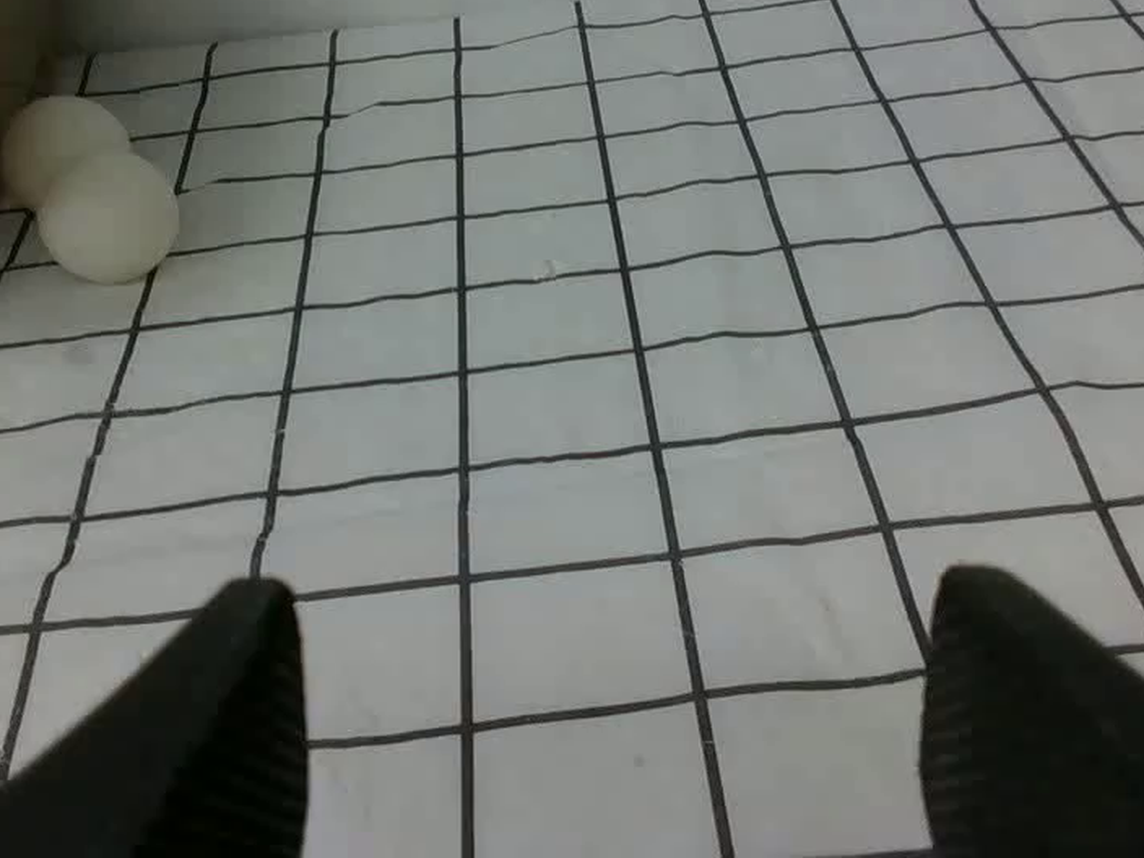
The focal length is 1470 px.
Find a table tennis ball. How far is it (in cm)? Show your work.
Location: (64, 129)
Opposite edges: (2, 175), (104, 110)
Span in pixels = sqrt((104 - 2)^2 + (175 - 110)^2) = 121 px
Physical span ≈ 3.9 cm
Distance = focal length * physical span / span in pixels = 1470 * 3.9 / 121 = 47.4 cm
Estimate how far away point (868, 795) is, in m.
0.273
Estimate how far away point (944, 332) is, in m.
0.382
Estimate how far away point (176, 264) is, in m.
0.458
